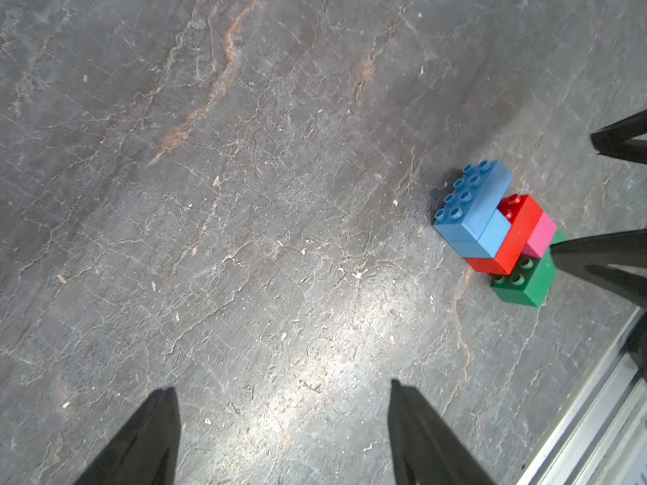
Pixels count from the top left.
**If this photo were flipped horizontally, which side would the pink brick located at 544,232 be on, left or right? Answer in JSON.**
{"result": "left"}

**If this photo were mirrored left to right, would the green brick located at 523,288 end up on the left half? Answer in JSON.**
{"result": "yes"}

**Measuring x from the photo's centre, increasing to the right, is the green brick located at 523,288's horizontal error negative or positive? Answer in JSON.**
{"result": "positive"}

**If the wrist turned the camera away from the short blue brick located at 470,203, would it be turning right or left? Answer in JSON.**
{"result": "left"}

